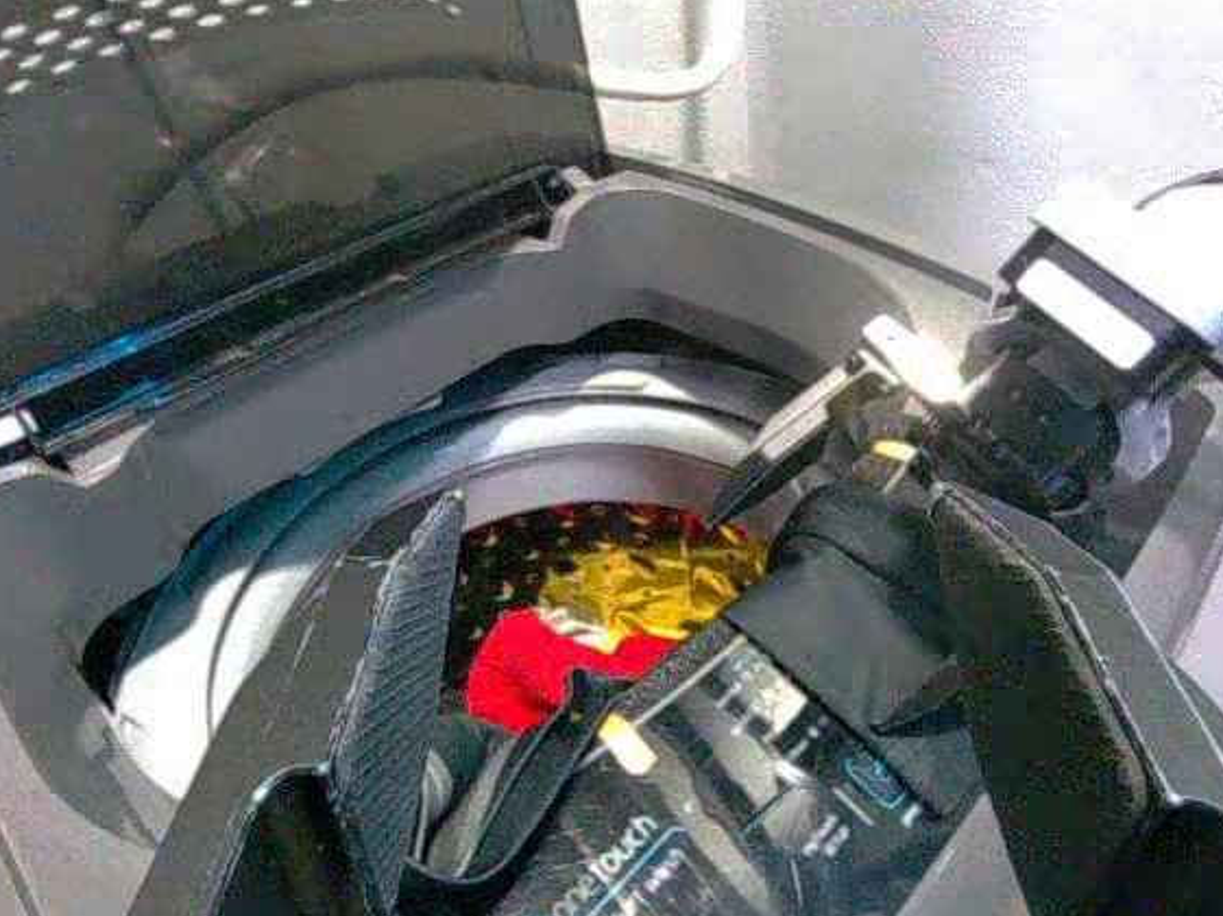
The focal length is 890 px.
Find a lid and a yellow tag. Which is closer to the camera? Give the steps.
Lid: pixel (160, 94), depth ≈ 38.7 cm
Yellow tag: pixel (620, 736), depth ≈ 24.5 cm
Depths: 24.5 < 38.7
Answer: yellow tag
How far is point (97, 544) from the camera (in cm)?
39.2
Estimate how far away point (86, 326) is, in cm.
40.4
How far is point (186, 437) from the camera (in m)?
0.416
